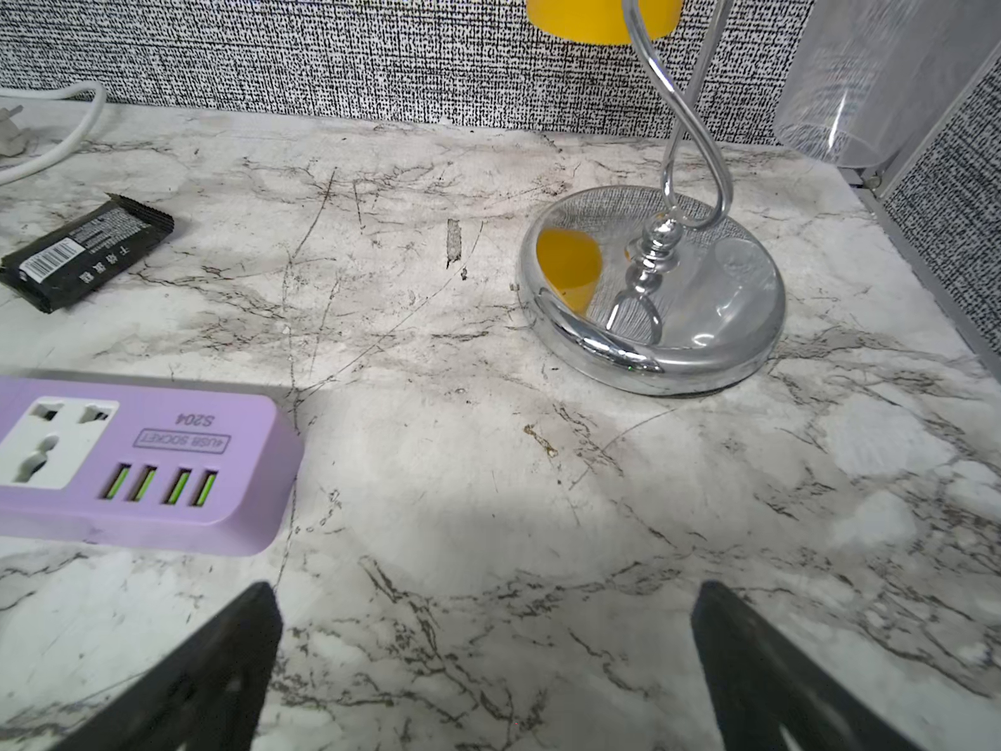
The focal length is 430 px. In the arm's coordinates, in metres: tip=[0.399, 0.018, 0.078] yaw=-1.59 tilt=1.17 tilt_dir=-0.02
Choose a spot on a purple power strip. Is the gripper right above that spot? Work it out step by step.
Purple power strip: pixel (184, 477)
Spot straight below the gripper: (486, 662)
Error right in the image ≈ -0.108 m
Error up in the image ≈ 0.046 m
Image right, in the arm's axes = (cos(yaw), sin(yaw)) = (cos(-1.59), sin(-1.59)) = (-0.019, -1.000)
Image up, in the arm's axes = (-sin(yaw), cos(yaw)) = (1.000, -0.019)
Move = error right × image right + error up × image up = -0.108 × (-0.019, -1.000) + 0.046 × (1.000, -0.019) = (0.048, 0.107) m
Target = tip + move = (0.399, 0.018) + (0.048, 0.107) = (0.447, 0.125) m
Length of the move = √(0.048² + 0.107²) = 0.117 m
Lined up (within 0.02 m)? 0.117 ≥ 0.02, so no
